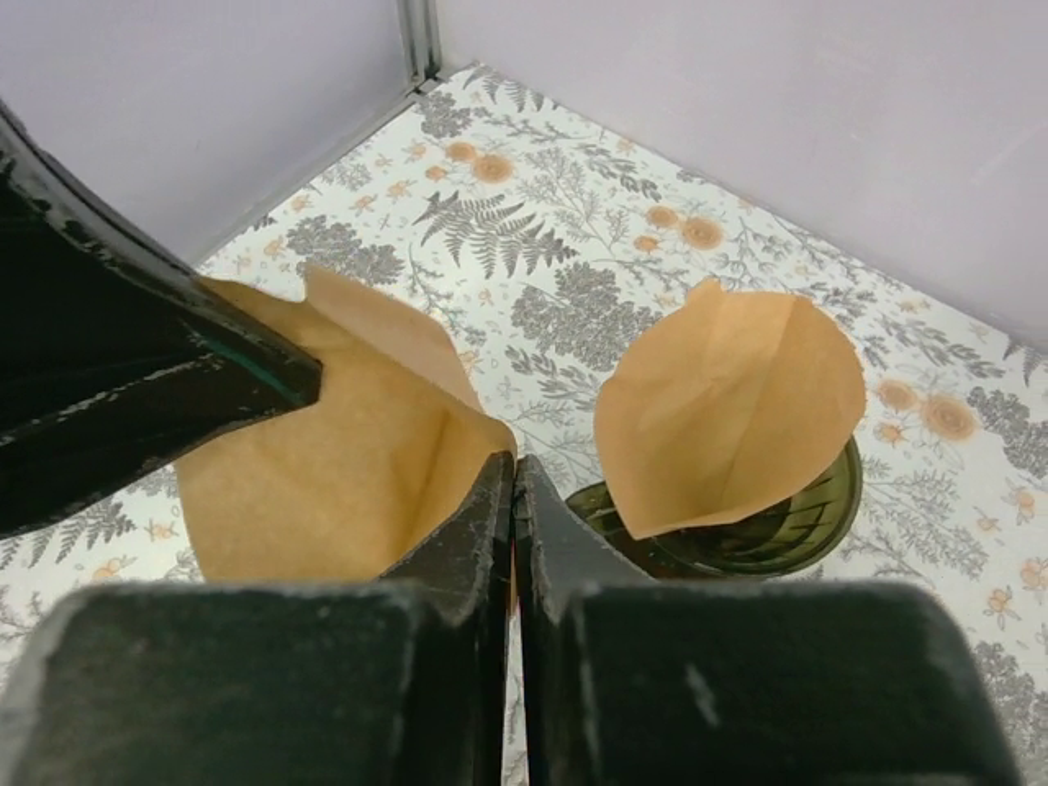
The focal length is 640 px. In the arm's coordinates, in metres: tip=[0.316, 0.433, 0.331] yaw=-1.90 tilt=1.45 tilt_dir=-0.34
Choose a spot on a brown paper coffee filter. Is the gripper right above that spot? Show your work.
Brown paper coffee filter: pixel (737, 400)
Where the gripper would land: (509, 680)
Offset right in the picture ~ 0.104 m
Offset up in the picture ~ 0.087 m
Picture right, in the arm's axes = (cos(yaw), sin(yaw)) = (cos(-1.90), sin(-1.90)) = (-0.323, -0.946)
Picture up, in the arm's axes = (-sin(yaw), cos(yaw)) = (0.946, -0.323)
Move = offset right * picture right + offset up * picture up = 0.104 * (-0.323, -0.946) + 0.087 * (0.946, -0.323) = (0.049, -0.126) m
Target = tip + move = (0.316, 0.433) + (0.049, -0.126) = (0.365, 0.307) m
Length of the move = sqrt(0.049**2 + (-0.126)**2) = 0.135 m
Lined up (within 0.02 m)? 0.135 >= 0.02, so no
